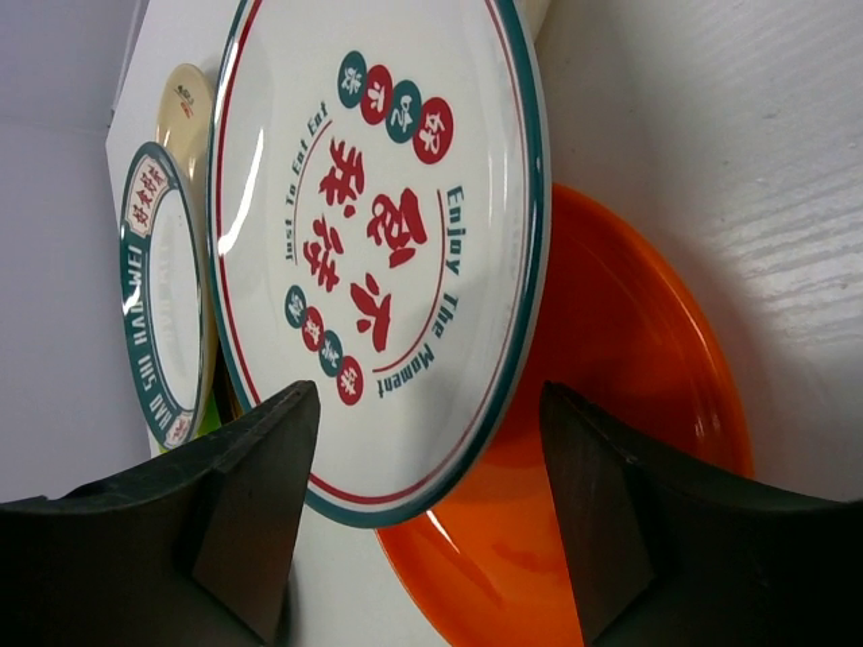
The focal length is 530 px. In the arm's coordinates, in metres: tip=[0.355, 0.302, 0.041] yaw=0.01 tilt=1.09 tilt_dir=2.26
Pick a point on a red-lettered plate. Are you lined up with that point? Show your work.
Red-lettered plate: pixel (371, 229)
Where the gripper would land if lowered straight down: (447, 391)
Offset right in the image ~ -0.043 m
Offset up in the image ~ 0.048 m
Image right, in the arm's axes = (cos(yaw), sin(yaw)) = (cos(0.01), sin(0.01)) = (1.000, 0.010)
Image up, in the arm's axes = (-sin(yaw), cos(yaw)) = (-0.010, 1.000)
Move = offset right * image right + offset up * image up = -0.043 * (1.000, 0.010) + 0.048 * (-0.010, 1.000) = (-0.043, 0.048) m
Goal = tip + move = (0.355, 0.302) + (-0.043, 0.048) = (0.312, 0.350) m
Length of the move = sqrt((-0.043)**2 + 0.048**2) = 0.064 m
Lined up (within 0.02 m)? 0.064 >= 0.02, so no
